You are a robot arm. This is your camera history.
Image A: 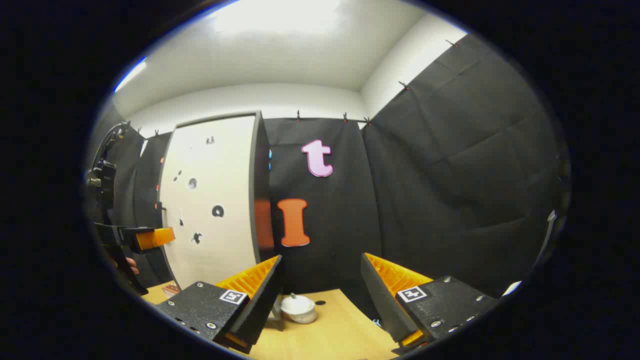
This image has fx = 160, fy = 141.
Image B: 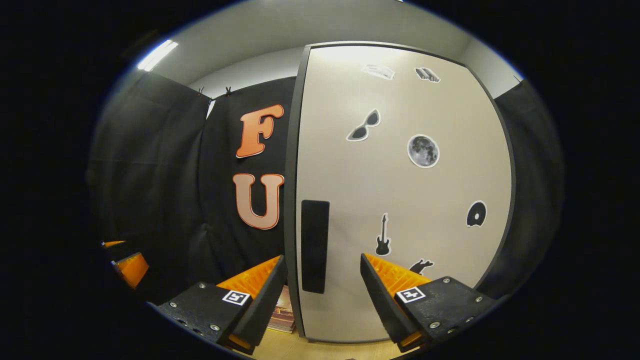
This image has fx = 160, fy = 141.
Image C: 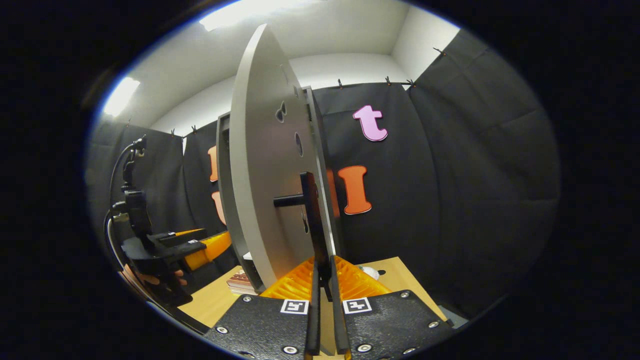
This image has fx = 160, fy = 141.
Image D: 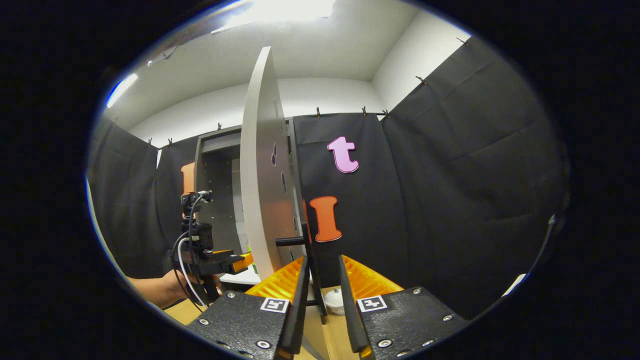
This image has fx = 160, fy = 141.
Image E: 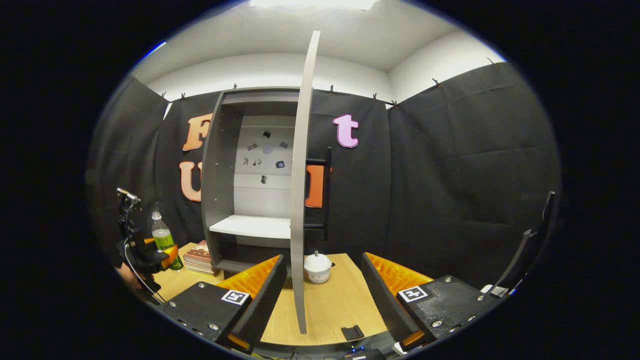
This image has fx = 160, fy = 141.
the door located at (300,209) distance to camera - 19.9 centimeters
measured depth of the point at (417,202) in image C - 88.1 centimeters
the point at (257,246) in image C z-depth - 10.0 centimeters
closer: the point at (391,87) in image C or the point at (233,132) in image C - the point at (233,132) in image C
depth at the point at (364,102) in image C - 91.6 centimeters
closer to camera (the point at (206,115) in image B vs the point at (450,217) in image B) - the point at (450,217) in image B
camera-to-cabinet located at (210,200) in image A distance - 41.0 centimeters
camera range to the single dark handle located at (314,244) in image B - 18.6 centimeters
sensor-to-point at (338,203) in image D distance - 100.1 centimeters
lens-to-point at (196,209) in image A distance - 39.0 centimeters
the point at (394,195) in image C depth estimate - 87.2 centimeters
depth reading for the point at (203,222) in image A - 38.4 centimeters
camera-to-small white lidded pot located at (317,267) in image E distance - 66.9 centimeters
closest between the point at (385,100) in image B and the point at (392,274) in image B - the point at (392,274) in image B
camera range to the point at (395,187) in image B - 17.4 centimeters
